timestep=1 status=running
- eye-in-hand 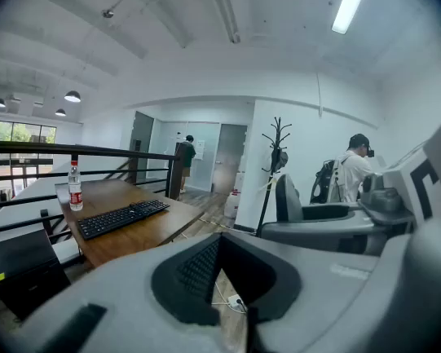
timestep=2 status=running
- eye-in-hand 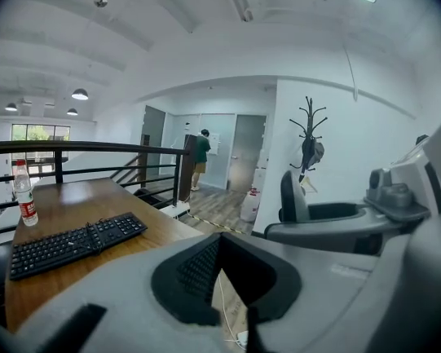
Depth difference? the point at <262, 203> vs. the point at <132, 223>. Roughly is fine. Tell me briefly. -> Close to 1.2m.
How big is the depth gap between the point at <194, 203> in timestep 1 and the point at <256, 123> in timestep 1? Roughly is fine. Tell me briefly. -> 1.1m farther.
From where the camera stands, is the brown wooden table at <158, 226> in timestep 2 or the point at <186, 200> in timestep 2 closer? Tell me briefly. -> The brown wooden table at <158, 226> in timestep 2 is in front.
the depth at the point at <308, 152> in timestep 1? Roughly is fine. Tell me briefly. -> Approximately 1.6m.
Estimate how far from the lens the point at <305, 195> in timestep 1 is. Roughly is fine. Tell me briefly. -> It's roughly 1.6m from the lens.
